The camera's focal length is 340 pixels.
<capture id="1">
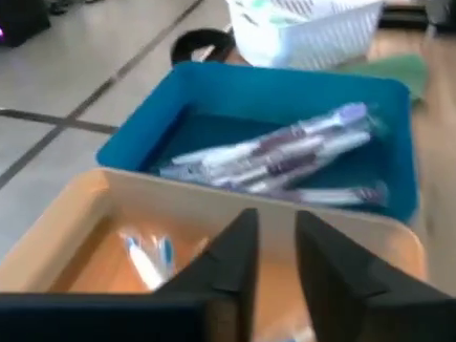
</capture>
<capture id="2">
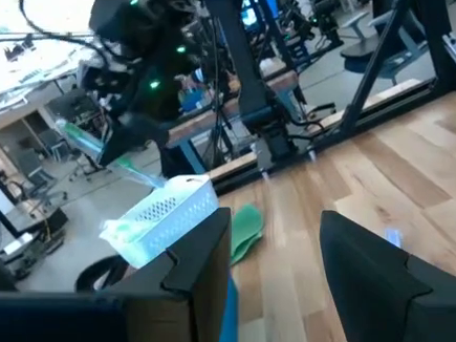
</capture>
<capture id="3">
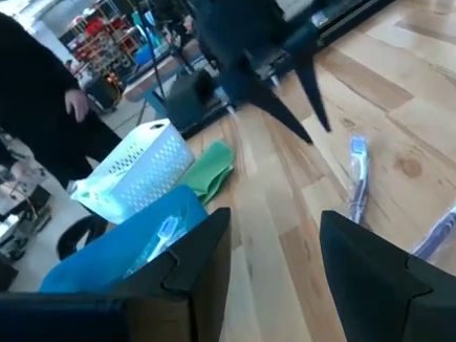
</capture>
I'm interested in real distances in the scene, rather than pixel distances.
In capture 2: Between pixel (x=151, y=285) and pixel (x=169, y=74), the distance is 0.42 metres.
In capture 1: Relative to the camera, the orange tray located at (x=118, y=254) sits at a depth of 0.29 metres.
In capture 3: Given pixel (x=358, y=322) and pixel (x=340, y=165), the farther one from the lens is pixel (x=340, y=165).
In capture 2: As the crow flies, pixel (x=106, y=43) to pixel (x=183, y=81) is 0.10 metres.
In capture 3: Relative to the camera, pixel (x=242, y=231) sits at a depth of 0.41 metres.
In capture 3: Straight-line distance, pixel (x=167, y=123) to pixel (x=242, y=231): 0.28 metres.
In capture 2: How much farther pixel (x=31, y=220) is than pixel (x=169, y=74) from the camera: 3.87 metres.
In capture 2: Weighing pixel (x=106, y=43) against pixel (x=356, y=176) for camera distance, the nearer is pixel (x=106, y=43).
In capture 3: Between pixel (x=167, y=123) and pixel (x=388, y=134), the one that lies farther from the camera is pixel (x=167, y=123).
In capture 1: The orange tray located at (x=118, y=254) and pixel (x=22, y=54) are 3.20 metres apart.
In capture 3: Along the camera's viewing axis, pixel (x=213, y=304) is 0.08 metres out.
